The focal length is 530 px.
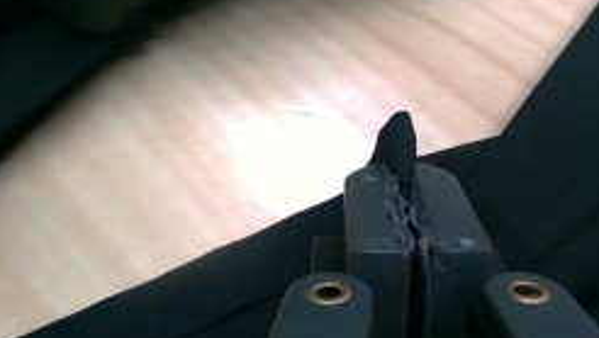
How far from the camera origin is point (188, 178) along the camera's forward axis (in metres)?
0.131

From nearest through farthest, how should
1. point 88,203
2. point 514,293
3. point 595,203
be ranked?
point 514,293
point 595,203
point 88,203

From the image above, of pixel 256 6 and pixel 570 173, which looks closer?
pixel 570 173

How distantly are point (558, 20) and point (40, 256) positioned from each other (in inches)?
5.74

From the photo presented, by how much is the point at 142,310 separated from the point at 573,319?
0.236 feet

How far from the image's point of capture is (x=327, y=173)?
5.00 inches

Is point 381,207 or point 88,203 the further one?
point 88,203

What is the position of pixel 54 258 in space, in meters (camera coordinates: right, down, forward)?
(-0.055, 0.020, 0.125)

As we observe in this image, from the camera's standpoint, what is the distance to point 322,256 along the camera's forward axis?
0.084 metres

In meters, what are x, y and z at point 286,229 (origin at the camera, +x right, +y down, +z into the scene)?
(-0.002, 0.012, 0.105)

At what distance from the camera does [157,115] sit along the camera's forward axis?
141 millimetres

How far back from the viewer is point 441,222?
3.02 inches

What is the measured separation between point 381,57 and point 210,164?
0.053 meters

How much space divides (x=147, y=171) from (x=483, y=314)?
0.092 meters

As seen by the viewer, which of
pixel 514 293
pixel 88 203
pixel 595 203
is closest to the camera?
pixel 514 293

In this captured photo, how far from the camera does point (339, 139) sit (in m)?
0.131

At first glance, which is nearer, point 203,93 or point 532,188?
point 532,188

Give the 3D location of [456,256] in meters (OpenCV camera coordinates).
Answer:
(0.022, 0.012, 0.070)

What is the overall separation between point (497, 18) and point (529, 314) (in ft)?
0.350

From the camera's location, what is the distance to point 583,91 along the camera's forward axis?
11.8 centimetres

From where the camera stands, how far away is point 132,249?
0.405 ft

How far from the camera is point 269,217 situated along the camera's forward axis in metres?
0.121

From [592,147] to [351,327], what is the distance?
0.243ft
